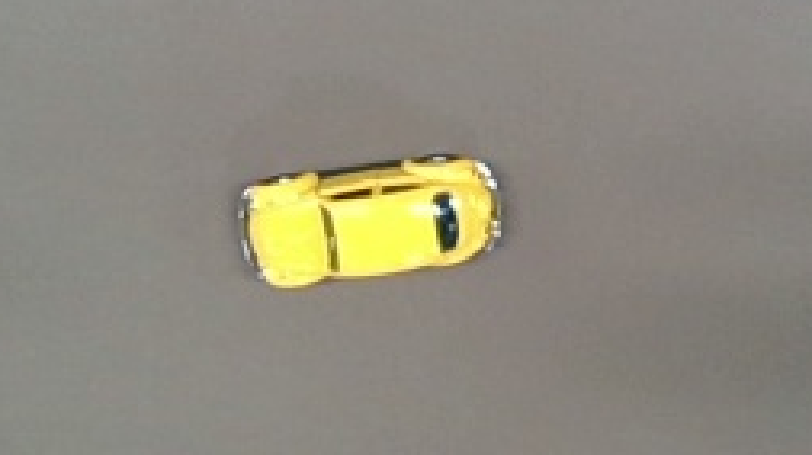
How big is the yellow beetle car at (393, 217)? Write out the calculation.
Actual size ~ 11.2 cm
Opposite edges: (241, 238), (498, 203)
Size in the image = sqrt((498 - 241)**2 + (238 - 203)**2) = 259 px
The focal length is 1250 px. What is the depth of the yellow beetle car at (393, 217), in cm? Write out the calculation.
Distance = focal length * actual size / size in the image = 1250 * 11.2 / 259 = 54.1 cm
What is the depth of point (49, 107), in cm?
54.4
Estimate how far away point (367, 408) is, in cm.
56.6
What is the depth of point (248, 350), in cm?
56.1
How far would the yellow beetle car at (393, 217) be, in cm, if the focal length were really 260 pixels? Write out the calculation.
Distance = focal length * actual size / size in the image = 260 * 11.2 / 259 = 11.2 cm
